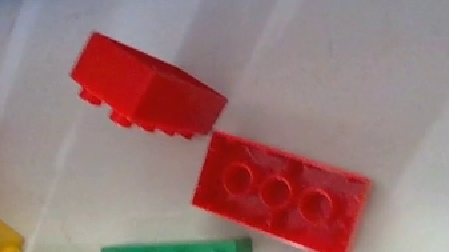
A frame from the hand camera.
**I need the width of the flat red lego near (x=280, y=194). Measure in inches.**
1.2 inches.

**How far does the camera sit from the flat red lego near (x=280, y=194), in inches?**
7.9 inches.

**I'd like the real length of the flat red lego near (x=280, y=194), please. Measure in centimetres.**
6.4 centimetres.

